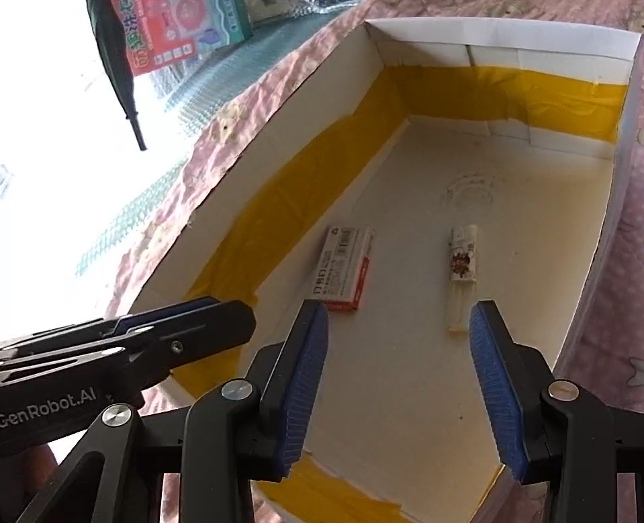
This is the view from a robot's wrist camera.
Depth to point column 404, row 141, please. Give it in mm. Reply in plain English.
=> The depth of point column 404, row 141 is 369 mm.
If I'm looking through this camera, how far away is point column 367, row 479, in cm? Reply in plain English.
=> Point column 367, row 479 sits 24.6 cm from the camera.
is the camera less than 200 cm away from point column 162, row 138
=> Yes
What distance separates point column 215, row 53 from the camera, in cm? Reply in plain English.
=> Point column 215, row 53 lies at roughly 79.3 cm from the camera.
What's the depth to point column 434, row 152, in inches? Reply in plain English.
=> The range from the camera to point column 434, row 152 is 13.8 in.
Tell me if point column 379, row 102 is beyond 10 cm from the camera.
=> Yes
